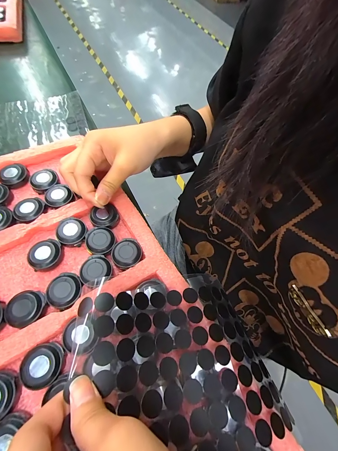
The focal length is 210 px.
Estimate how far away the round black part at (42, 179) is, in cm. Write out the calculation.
Endpoints: (32, 187), (56, 172)
Physical span ≈ 3.2 cm
Apparent span = √((56 - 32)² + (187 - 172)²) = 28 px
Depth = focal length · physical span / apparent span = 210 · 3.2 / 28 = 24.0 cm
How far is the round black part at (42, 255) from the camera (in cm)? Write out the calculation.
Endpoints: (27, 255), (63, 255)
Physical span ≈ 3.4 cm
Apparent span = 63 - 27 = 36 px
Depth = focal length · physical span / apparent span = 210 · 3.4 / 36 = 19.8 cm
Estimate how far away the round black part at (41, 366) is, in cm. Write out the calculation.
Endpoints: (42, 344), (41, 389)
Physical span ≈ 3.4 cm
Apparent span = √((42 - 41)² + (389 - 344)²) = 45 px
Depth = focal length · physical span / apparent span = 210 · 3.4 / 45 = 15.9 cm
